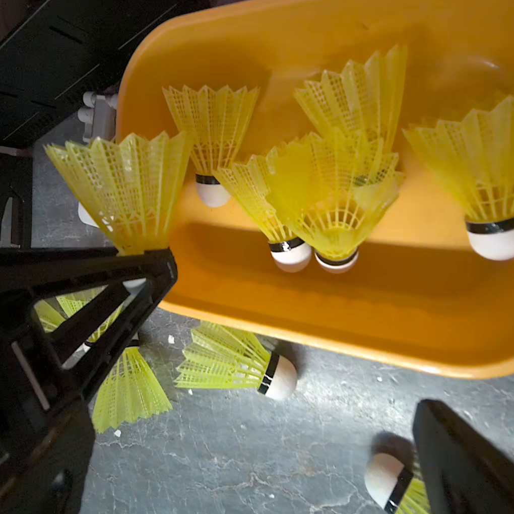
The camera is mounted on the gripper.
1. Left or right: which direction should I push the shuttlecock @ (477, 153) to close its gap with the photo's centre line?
Left
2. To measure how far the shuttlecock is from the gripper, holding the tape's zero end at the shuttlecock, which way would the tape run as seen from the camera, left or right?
Left
